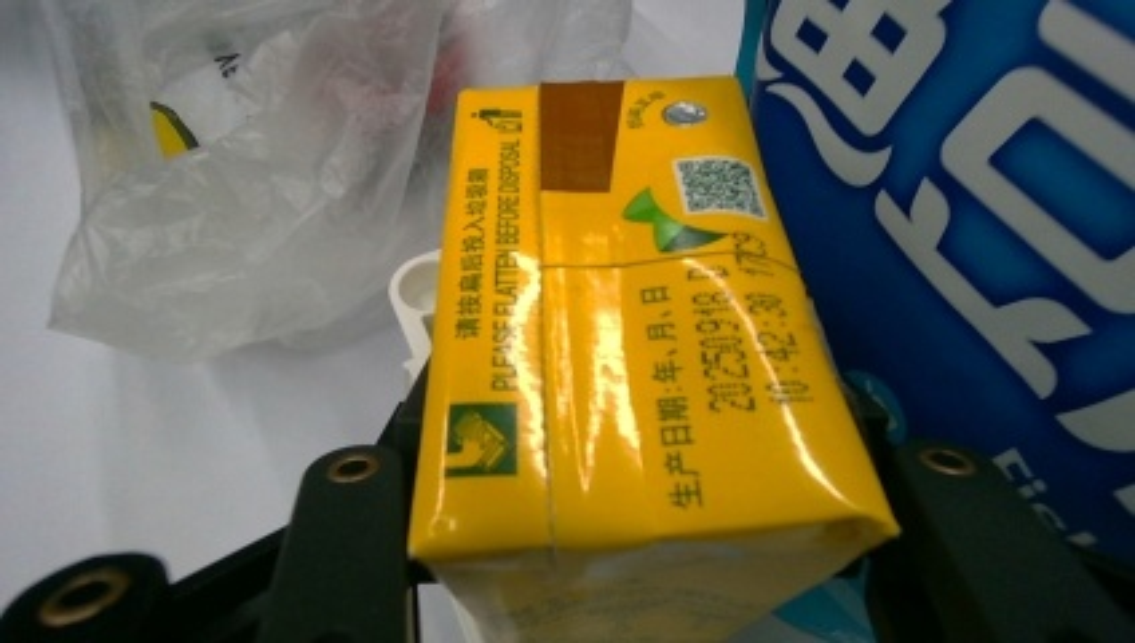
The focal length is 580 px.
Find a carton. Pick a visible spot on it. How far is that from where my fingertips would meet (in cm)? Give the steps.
Where the fingertips would meet: pixel (612, 355), depth ≈ 11.2 cm
Carton: pixel (630, 306), depth ≈ 7.6 cm
Forward = object depth − fingertip depth = 7.6 − 11.2 = -3.6 cm
Right of the fingertips ≈ 0.0 cm
Down from the fingertips ≈ -0.8 cm
Total distance = √(forward² + right² + down²) = √((-3.6)² + 0.0² + (-0.8)²) = 3.7 cm
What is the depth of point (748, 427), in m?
0.07
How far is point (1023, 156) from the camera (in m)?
0.08
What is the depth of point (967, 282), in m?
0.09
